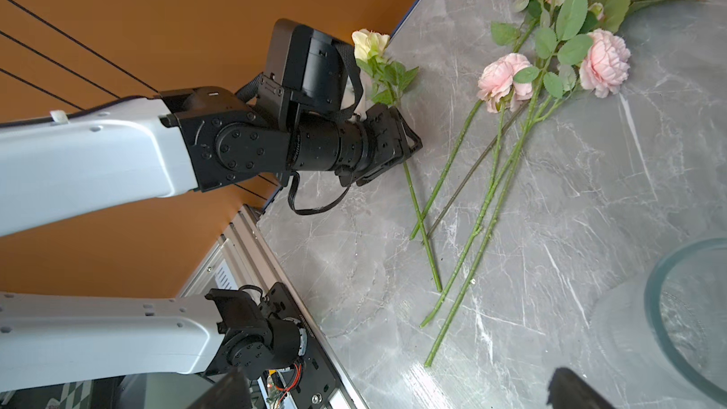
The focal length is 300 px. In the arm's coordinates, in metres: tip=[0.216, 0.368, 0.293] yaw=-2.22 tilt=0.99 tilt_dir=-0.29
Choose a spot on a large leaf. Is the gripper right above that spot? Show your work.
Large leaf: at (573, 10)
Where the gripper would land: (520, 364)
Error right in the image ≈ 0.123 m
Error up in the image ≈ 0.341 m
Image right, in the arm's axes = (cos(yaw), sin(yaw)) = (cos(-2.22), sin(-2.22)) = (-0.605, -0.797)
Image up, in the arm's axes = (-sin(yaw), cos(yaw)) = (0.797, -0.605)
Move = error right × image right + error up × image up = 0.123 × (-0.605, -0.797) + 0.341 × (0.797, -0.605) = (0.197, -0.304) m
Goal = tip + move = (0.216, 0.368) + (0.197, -0.304) = (0.413, 0.064) m
Distance to move = √(0.197² + (-0.304)²) = 0.362 m
Lined up (within 0.02 m)? 0.362 ≥ 0.02, so no
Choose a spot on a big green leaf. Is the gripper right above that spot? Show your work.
Big green leaf: at (573, 51)
Where the gripper would land: (520, 364)
Error right in the image ≈ 0.116 m
Error up in the image ≈ 0.307 m
Image right, in the arm's axes = (cos(yaw), sin(yaw)) = (cos(-2.22), sin(-2.22)) = (-0.605, -0.797)
Image up, in the arm's axes = (-sin(yaw), cos(yaw)) = (0.797, -0.605)
Move = error right × image right + error up × image up = 0.116 × (-0.605, -0.797) + 0.307 × (0.797, -0.605) = (0.174, -0.278) m
Goal = tip + move = (0.216, 0.368) + (0.174, -0.278) = (0.390, 0.090) m
Distance to move = √(0.174² + (-0.278)²) = 0.328 m
Lined up (within 0.02 m)? 0.328 ≥ 0.02, so no
